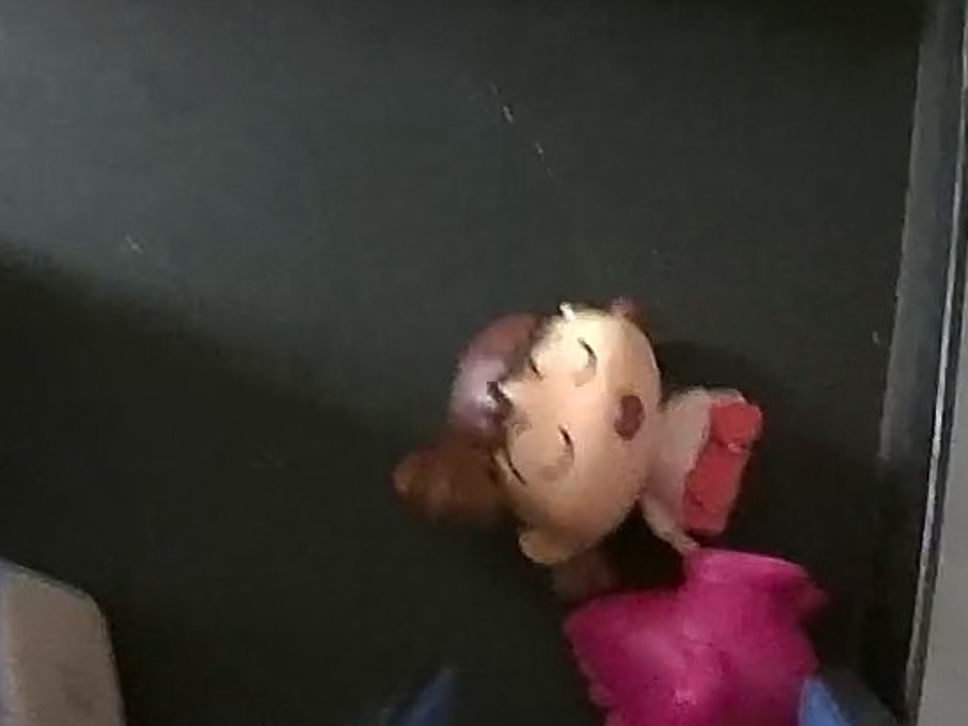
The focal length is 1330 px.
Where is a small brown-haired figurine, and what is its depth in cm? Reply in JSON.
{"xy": [562, 441], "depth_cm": 17.3}
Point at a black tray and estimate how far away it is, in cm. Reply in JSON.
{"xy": [176, 96], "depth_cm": 22.2}
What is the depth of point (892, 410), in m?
0.201
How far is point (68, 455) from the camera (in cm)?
20.3
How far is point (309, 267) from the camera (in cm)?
21.1
